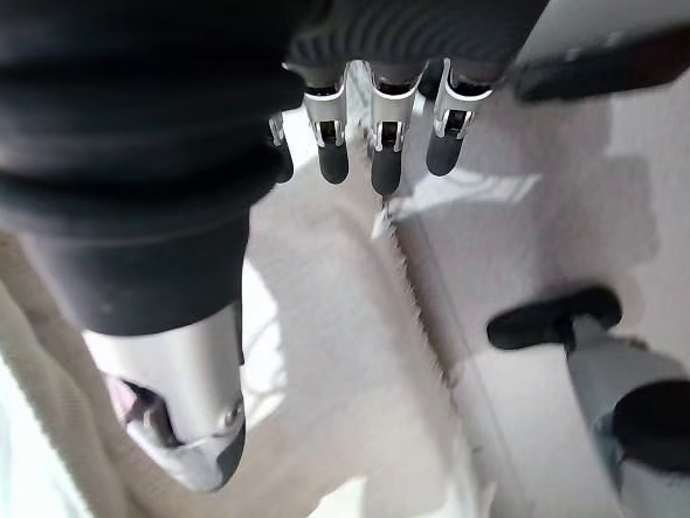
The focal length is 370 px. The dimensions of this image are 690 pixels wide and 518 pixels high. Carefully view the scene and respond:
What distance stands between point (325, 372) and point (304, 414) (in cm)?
5.0

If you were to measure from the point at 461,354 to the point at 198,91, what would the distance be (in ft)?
2.08

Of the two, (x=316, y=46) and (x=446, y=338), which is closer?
(x=316, y=46)

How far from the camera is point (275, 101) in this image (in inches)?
2.82

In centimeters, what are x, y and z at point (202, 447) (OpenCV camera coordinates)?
(-5.3, 7.0, 13.3)

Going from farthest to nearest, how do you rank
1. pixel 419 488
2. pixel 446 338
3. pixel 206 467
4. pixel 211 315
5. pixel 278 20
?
pixel 446 338
pixel 419 488
pixel 206 467
pixel 211 315
pixel 278 20

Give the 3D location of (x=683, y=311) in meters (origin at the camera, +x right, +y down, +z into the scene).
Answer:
(0.539, 0.084, 0.595)

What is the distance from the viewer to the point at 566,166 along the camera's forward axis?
1.811 feet

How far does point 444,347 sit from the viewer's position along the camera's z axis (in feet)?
2.03

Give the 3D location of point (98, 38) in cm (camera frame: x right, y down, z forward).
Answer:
(-3.4, -3.0, 5.1)

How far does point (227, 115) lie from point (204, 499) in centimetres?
41.9

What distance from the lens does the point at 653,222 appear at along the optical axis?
0.57m

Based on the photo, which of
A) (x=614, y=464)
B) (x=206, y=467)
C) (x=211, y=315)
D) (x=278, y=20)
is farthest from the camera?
(x=614, y=464)

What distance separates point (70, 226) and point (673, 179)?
726 mm

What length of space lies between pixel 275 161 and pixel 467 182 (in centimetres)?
52.6

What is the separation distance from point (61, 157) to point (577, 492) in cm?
91.0

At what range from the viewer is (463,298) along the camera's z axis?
601mm

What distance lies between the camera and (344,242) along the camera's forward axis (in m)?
0.38

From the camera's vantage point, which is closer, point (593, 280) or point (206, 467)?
point (206, 467)

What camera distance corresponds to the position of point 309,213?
35.8 cm

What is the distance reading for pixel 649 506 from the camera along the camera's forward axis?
0.896 feet

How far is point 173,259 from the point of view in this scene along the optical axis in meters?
0.07

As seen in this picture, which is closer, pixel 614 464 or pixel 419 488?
pixel 614 464
